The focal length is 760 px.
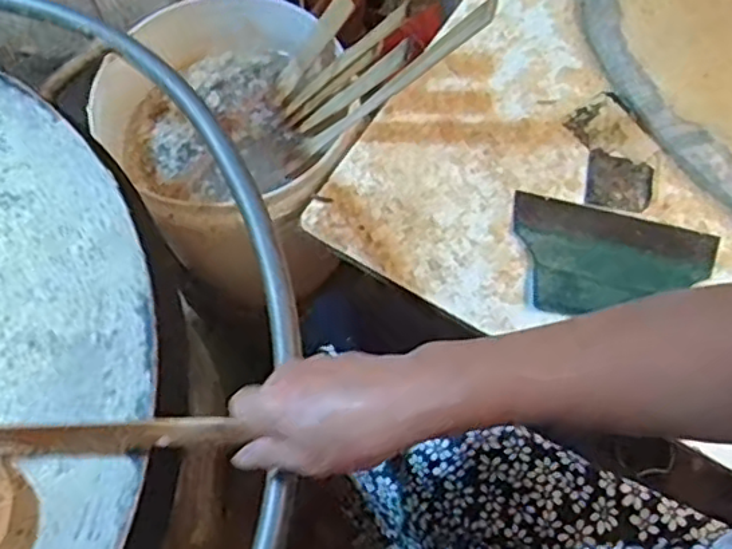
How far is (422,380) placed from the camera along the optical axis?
0.399 m

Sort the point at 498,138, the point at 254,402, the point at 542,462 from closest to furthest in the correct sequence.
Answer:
the point at 254,402, the point at 542,462, the point at 498,138

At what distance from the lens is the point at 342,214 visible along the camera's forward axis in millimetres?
750

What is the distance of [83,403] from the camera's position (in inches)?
19.42

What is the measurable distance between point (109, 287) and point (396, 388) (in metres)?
0.238

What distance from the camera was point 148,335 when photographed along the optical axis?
0.514 meters

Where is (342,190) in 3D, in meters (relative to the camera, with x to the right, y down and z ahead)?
(-0.024, -0.084, 0.762)

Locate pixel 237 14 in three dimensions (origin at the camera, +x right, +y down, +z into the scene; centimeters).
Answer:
(-15.3, -31.2, 90.6)

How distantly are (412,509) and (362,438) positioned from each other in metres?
0.207

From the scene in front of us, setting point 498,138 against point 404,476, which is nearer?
point 404,476

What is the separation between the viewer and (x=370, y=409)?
0.404 meters

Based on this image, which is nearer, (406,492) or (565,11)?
(406,492)

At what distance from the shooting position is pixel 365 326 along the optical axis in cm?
76.7

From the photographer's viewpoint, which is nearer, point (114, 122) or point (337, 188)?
point (337, 188)

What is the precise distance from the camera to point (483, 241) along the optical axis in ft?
2.438

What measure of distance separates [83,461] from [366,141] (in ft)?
1.436

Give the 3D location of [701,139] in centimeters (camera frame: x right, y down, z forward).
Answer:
(33.2, -13.3, 74.7)

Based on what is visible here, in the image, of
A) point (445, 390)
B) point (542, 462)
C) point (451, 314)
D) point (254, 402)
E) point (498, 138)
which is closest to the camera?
point (445, 390)

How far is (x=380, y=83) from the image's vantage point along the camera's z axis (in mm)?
773

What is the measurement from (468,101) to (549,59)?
105 millimetres

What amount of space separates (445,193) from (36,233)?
1.283 ft

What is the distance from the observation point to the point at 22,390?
0.500 metres

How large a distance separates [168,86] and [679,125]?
1.631ft
